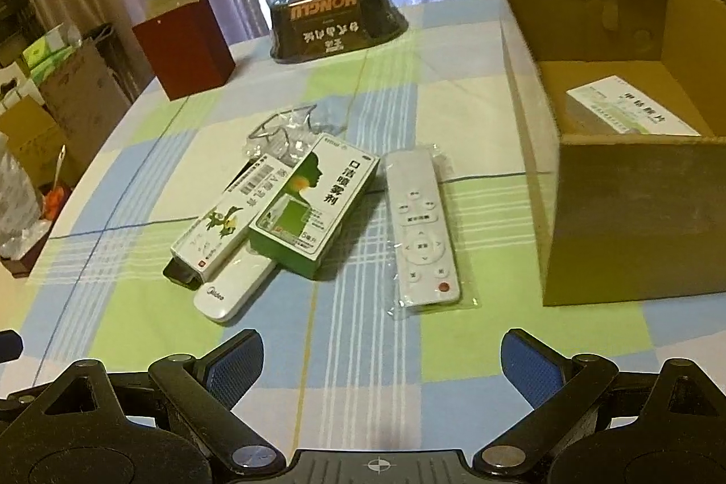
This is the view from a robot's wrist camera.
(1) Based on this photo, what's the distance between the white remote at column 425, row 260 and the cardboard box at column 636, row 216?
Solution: Approx. 14.3 centimeters
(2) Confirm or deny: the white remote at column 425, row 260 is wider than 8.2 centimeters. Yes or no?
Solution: No
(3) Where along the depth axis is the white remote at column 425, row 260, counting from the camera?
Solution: Approx. 28.5 centimeters
